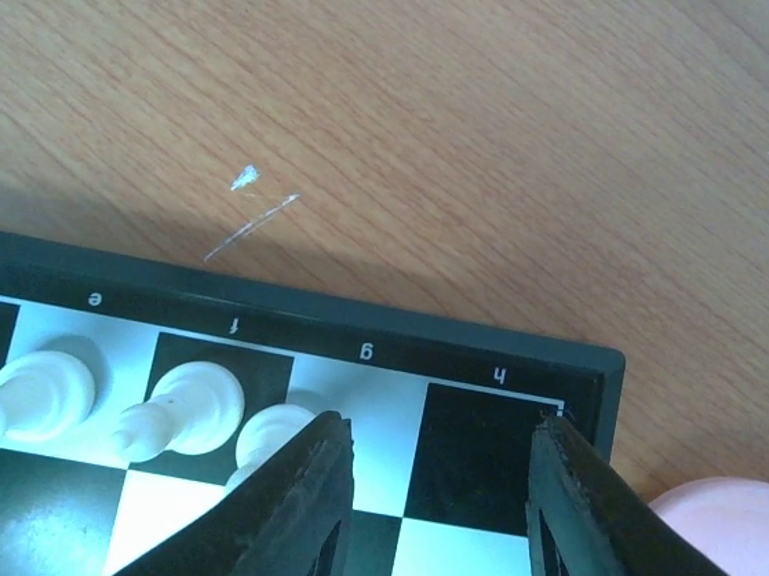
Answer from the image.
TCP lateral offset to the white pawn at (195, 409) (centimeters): 5.0 to the left
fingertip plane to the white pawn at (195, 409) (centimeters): 1.1
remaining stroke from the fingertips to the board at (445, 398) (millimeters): 28
